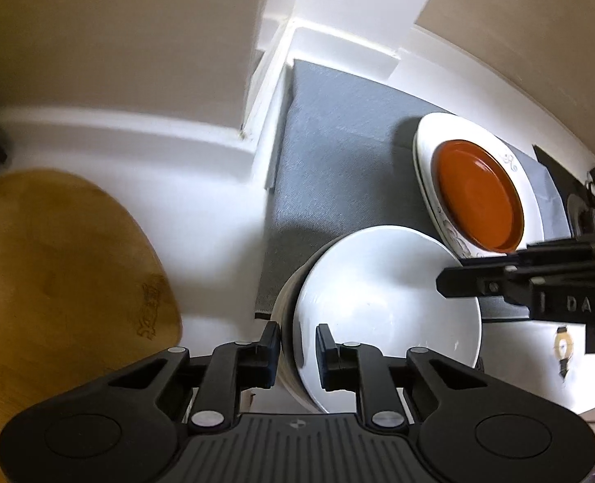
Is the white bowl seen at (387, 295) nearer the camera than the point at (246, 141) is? yes
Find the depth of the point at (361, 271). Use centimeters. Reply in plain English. In this image, the depth of the point at (361, 271) is roughly 17 cm.
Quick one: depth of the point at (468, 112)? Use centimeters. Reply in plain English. The distance from the camera to the point at (468, 112) is 42 cm.
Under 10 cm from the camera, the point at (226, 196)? no
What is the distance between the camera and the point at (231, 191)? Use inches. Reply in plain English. The range from the camera to the point at (231, 191) is 10 in.
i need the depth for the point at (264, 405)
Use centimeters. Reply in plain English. In this image, the depth of the point at (264, 405) is roughly 20 cm.
